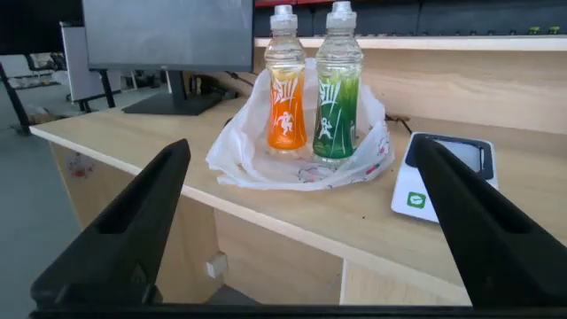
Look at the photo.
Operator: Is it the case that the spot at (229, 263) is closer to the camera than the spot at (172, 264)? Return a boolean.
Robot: false
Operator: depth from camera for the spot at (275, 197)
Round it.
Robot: around 39 centimeters
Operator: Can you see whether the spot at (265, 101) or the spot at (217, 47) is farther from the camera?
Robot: the spot at (217, 47)
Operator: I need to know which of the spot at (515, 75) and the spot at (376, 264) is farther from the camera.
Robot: the spot at (515, 75)
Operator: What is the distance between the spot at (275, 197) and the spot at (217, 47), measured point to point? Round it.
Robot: around 52 centimeters
